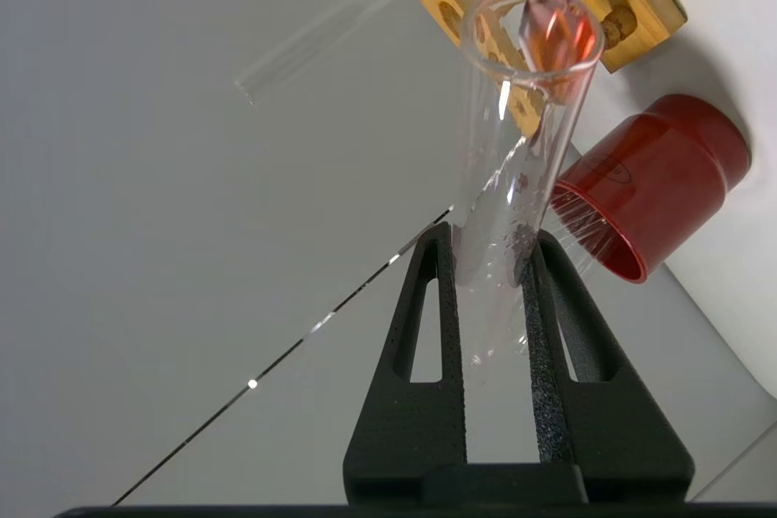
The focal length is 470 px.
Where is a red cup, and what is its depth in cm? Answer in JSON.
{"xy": [652, 178], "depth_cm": 24.7}
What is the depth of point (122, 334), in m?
0.43
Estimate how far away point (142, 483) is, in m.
0.45
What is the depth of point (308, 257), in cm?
44.0
